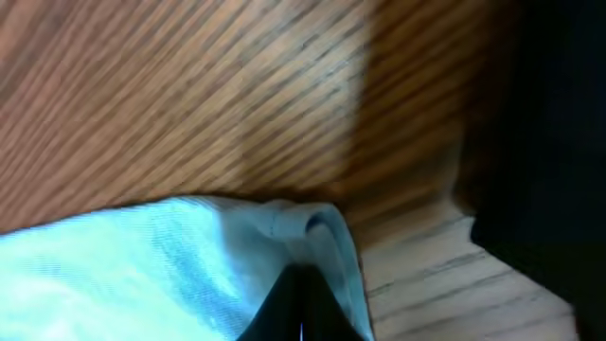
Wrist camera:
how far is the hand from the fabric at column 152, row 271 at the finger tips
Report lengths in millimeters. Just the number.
54
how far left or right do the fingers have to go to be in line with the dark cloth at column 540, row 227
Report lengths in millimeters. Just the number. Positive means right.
47
